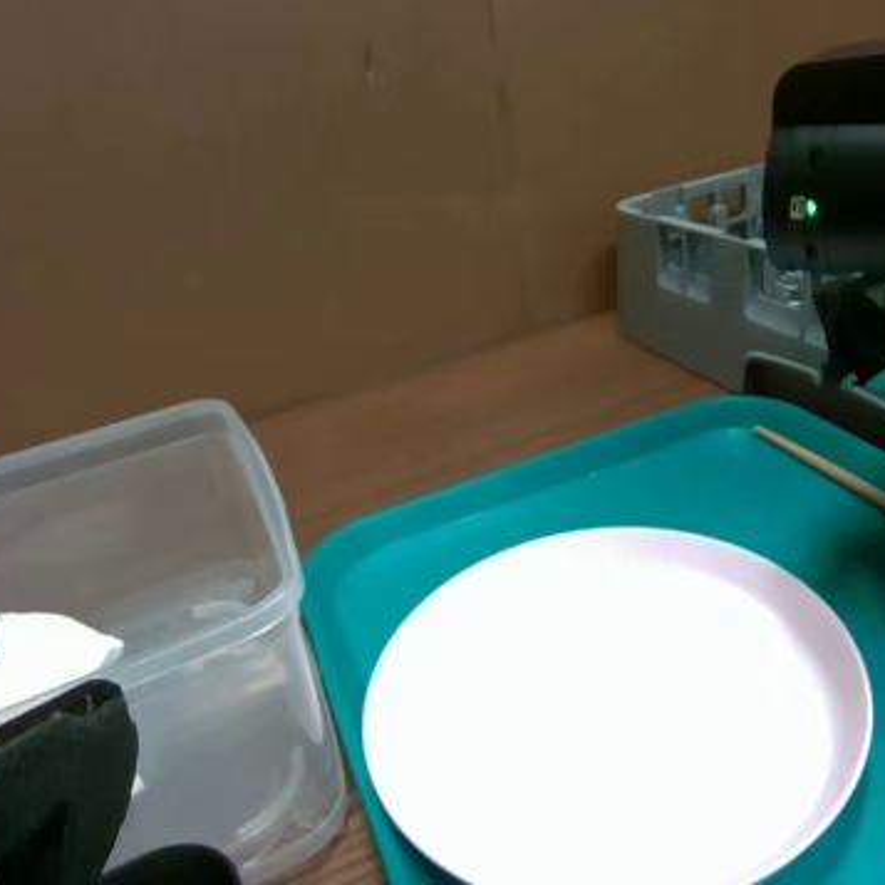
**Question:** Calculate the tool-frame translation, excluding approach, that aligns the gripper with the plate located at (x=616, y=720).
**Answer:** Right 0.036 meters, down 0.159 meters

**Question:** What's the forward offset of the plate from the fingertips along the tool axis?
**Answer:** 0.159 meters

